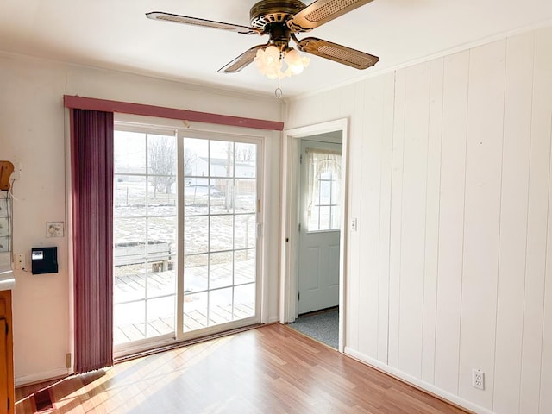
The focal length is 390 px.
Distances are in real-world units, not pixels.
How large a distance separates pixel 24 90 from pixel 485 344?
3.57m

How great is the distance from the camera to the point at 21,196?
2801mm

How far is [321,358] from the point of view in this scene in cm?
329

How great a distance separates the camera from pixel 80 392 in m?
2.71

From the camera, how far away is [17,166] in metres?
2.78

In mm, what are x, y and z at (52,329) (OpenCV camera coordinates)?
(-1691, 922, 2928)

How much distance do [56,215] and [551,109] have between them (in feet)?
10.9

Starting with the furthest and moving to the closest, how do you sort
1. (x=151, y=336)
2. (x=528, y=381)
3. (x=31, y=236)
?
(x=151, y=336), (x=31, y=236), (x=528, y=381)

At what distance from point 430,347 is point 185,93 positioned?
9.39 ft

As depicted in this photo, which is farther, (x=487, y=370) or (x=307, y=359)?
(x=307, y=359)

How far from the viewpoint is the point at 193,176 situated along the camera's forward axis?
3576 millimetres

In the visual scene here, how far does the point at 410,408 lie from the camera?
2551mm

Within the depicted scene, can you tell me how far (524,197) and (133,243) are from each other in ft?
9.47

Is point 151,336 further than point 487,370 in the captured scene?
Yes

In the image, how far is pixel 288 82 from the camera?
11.3 feet

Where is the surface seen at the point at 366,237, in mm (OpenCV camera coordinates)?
(749, 254, 3219)

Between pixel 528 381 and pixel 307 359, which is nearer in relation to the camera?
pixel 528 381

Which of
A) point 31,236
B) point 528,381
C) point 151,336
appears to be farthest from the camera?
point 151,336

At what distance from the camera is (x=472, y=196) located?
250 cm

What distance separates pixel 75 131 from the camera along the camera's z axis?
2.90 m

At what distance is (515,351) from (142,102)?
3.22 m

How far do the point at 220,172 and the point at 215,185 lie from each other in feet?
0.45

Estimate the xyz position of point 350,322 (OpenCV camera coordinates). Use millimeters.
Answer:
(652, 1006, 3385)
